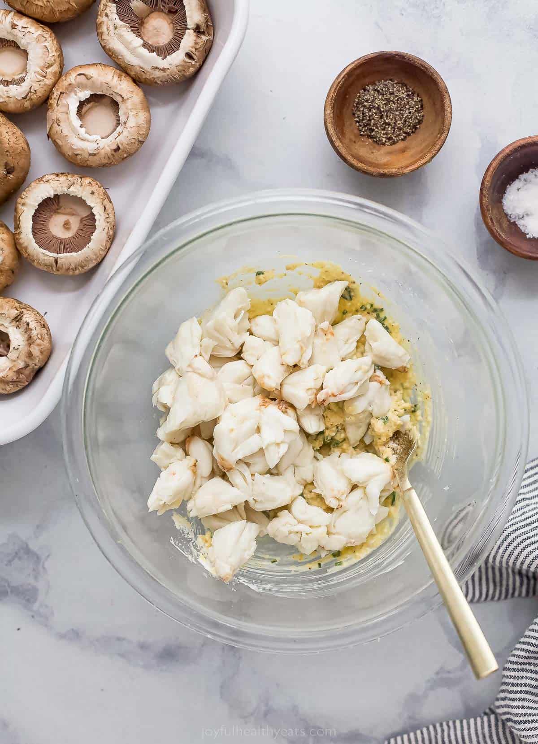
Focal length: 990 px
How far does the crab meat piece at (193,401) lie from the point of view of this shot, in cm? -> 52 centimeters.
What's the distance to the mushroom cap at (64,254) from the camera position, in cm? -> 56 centimeters from the camera.
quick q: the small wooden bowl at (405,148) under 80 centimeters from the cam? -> Yes
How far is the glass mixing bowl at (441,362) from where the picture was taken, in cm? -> 55 centimeters from the camera.
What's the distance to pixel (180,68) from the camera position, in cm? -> Maybe 56 centimeters.
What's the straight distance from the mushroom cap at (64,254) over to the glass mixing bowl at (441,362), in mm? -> Just about 221 millimeters.
